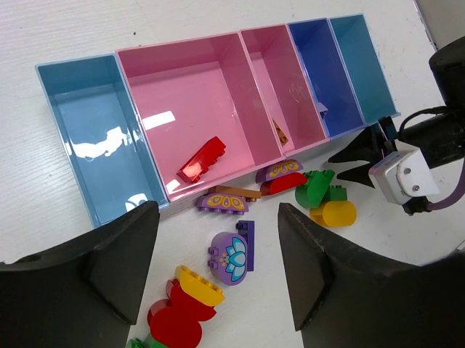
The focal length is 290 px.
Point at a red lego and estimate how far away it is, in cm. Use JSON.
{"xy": [203, 159], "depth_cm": 35.2}
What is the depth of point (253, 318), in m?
0.39
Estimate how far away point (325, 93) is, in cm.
44.8
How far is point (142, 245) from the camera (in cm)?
12.6
